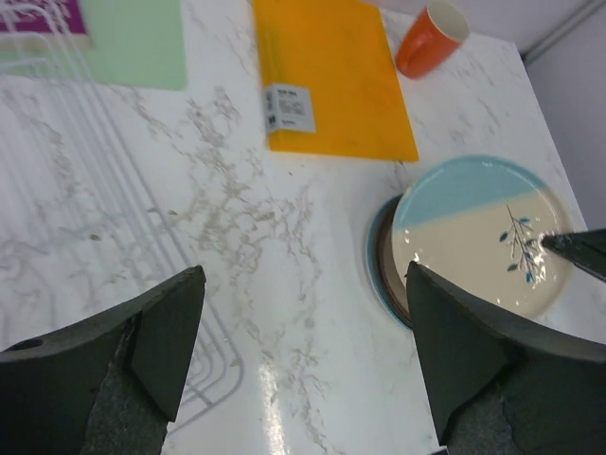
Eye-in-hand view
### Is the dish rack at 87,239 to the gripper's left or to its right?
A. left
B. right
A.

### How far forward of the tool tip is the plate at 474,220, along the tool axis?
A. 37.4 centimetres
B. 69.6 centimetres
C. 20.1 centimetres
C.

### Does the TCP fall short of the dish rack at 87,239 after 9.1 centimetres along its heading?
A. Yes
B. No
A.

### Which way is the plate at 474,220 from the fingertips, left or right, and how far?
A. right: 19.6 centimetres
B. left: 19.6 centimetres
A.

